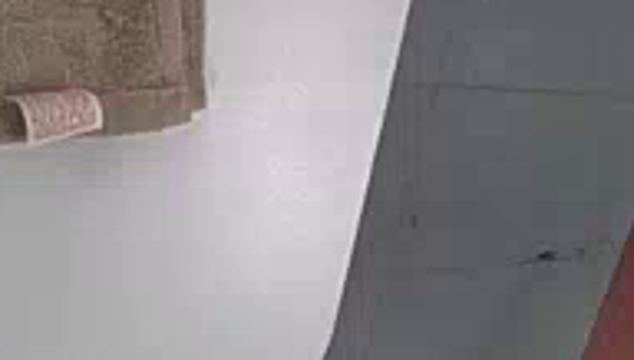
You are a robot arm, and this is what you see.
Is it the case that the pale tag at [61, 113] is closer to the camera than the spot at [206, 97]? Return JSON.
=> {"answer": true}
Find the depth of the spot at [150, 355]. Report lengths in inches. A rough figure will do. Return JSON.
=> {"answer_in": 13}
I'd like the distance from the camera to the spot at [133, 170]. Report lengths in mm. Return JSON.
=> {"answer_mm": 294}
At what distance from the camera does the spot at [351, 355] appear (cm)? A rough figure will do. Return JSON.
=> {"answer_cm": 166}
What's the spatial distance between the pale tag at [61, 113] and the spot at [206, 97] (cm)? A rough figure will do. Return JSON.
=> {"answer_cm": 7}
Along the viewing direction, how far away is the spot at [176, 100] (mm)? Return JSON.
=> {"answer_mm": 285}
